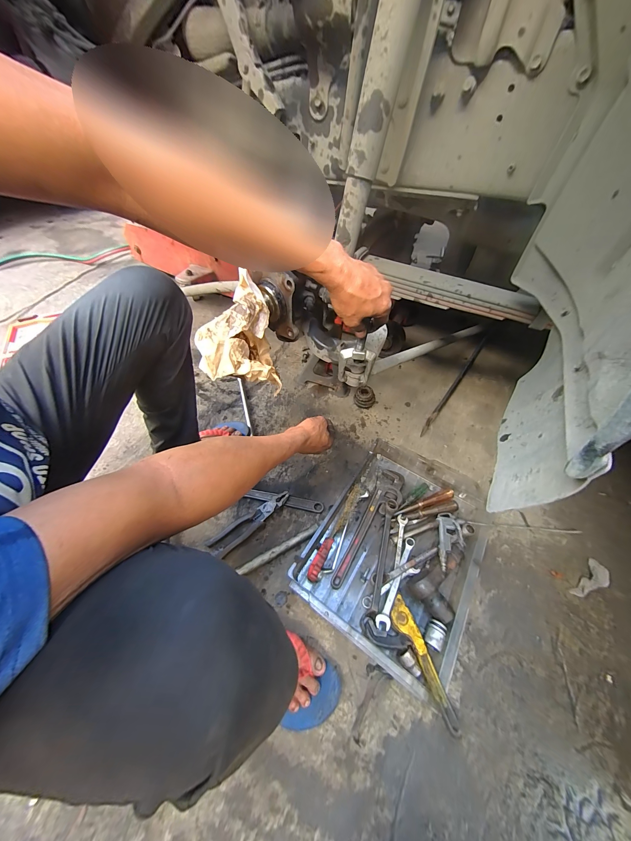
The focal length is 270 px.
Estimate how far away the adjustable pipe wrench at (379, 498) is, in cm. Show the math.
Edge pixels: (392, 470), (338, 589)
True size across the line of sight ≈ 32.2 cm
Size in pixels = √((392 − 338)² + (589 − 470)²) = 131 px
Distance = focal length × true size / size in pixels = 270 × 32.2 / 131 = 66.4 cm
